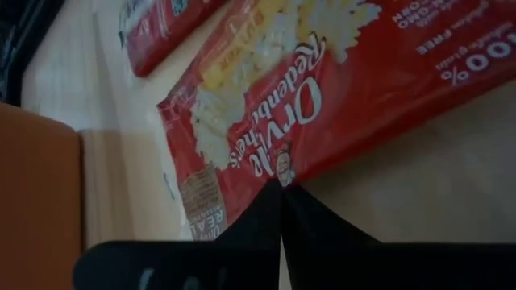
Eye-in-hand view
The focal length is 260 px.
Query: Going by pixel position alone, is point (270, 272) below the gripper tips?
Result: yes
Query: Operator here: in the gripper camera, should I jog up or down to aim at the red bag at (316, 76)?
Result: up
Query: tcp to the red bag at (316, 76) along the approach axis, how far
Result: approximately 1.2 centimetres
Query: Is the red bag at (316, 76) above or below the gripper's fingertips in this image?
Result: above
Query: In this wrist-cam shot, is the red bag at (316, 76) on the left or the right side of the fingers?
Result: right
